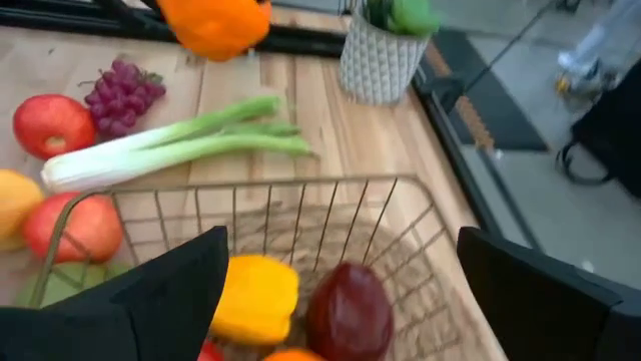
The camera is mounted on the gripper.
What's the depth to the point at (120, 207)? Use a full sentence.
Along the camera's viewing axis, the point at (120, 207) is 363 mm out.

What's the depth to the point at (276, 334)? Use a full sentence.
Along the camera's viewing axis, the point at (276, 334) is 259 mm out.

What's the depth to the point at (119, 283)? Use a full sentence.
Along the camera's viewing axis, the point at (119, 283) is 65 mm out.

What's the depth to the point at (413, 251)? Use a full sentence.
Along the camera's viewing axis, the point at (413, 251) is 401 mm out.

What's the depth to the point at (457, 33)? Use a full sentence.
Along the camera's viewing axis, the point at (457, 33) is 2705 mm out.

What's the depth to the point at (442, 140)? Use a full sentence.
Along the camera's viewing axis, the point at (442, 140) is 534 mm out.

